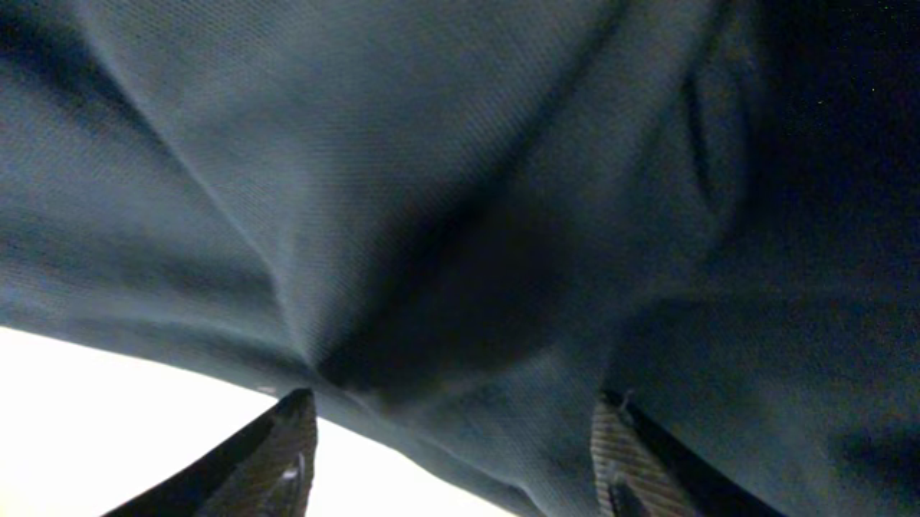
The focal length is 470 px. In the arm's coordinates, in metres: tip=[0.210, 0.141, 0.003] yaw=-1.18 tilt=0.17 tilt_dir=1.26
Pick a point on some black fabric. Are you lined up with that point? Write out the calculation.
Black fabric: pixel (457, 213)
Where the gripper would land: (458, 409)
Offset right in the image ≈ 0.000 m
Offset up in the image ≈ 0.043 m
Image right, in the arm's axes = (cos(yaw), sin(yaw)) = (cos(-1.18), sin(-1.18)) = (0.381, -0.925)
Image up, in the arm's axes = (-sin(yaw), cos(yaw)) = (0.925, 0.381)
Move = offset right × image right + offset up × image up = 0.000 × (0.381, -0.925) + 0.043 × (0.925, 0.381) = (0.040, 0.016) m
New position = tip + move = (0.210, 0.141) + (0.040, 0.016) = (0.250, 0.157) m
Distance to move = √(0.040² + 0.016²) = 0.043 m
Lined up (within 0.02 m)? 0.043 ≥ 0.02, so no
